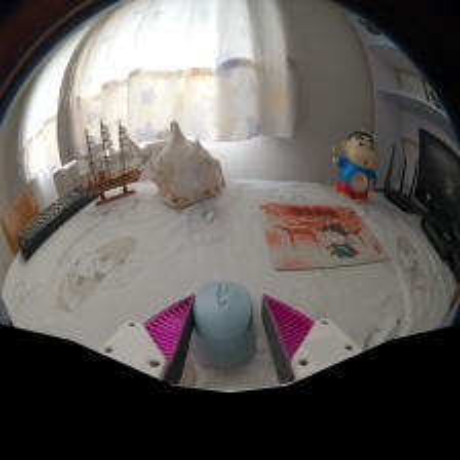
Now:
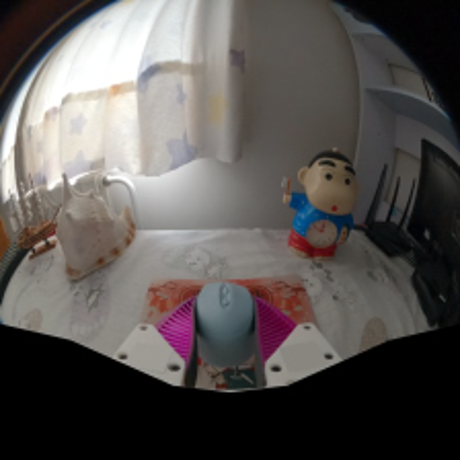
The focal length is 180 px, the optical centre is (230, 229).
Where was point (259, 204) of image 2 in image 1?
[305, 174]
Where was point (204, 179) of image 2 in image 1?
[264, 151]
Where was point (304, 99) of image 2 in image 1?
[335, 97]
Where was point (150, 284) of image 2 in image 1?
[259, 204]
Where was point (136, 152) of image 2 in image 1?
[215, 124]
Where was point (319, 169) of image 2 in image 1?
[354, 140]
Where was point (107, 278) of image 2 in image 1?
[218, 203]
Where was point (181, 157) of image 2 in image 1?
[253, 130]
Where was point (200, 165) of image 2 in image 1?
[261, 140]
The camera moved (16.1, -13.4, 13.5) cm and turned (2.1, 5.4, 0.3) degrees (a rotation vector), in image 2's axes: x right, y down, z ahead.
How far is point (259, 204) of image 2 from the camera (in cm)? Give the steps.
Match in image 1: (305, 174)
Lens distortion: too large to triangulate
Depth by eye ≈ 64.0 cm
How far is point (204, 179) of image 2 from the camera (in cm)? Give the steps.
Match in image 1: (264, 151)
Lens distortion: too large to triangulate
Depth by eye ≈ 58.7 cm
